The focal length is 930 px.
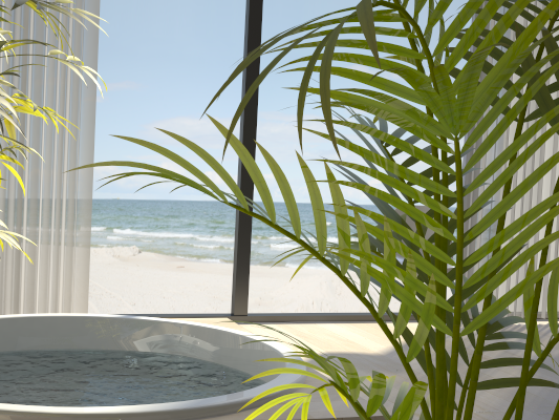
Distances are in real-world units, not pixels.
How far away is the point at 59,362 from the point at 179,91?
1172 centimetres

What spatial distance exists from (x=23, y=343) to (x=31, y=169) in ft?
3.07

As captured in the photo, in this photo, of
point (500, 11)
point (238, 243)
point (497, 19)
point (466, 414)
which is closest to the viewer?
point (466, 414)

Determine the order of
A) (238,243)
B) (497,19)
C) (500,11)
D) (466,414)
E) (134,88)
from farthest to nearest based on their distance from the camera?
1. (134,88)
2. (500,11)
3. (238,243)
4. (497,19)
5. (466,414)

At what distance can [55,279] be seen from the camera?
450cm

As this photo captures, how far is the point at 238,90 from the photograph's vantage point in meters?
15.3

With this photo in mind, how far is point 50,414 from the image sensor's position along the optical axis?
2.51m

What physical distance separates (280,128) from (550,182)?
33.5ft

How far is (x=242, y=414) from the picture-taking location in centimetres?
273

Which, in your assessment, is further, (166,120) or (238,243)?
(166,120)

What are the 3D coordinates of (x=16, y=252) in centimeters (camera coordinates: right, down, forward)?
(-128, 21, 444)

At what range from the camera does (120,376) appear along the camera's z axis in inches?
139

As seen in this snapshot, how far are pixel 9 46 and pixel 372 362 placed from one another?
2.60 metres

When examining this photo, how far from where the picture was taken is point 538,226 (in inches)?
40.2

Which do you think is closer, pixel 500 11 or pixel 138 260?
pixel 500 11

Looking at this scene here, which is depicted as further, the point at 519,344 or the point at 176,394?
the point at 176,394

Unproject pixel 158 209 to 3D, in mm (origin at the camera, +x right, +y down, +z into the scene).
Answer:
(-1983, -9, 15168)

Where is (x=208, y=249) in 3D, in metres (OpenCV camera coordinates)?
(-1.19, 0.65, 15.39)

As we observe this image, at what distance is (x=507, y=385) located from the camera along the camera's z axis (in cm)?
134

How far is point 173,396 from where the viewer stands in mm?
3292

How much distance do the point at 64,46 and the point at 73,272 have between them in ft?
3.61

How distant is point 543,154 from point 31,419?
3734mm

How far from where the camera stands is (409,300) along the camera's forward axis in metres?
1.07
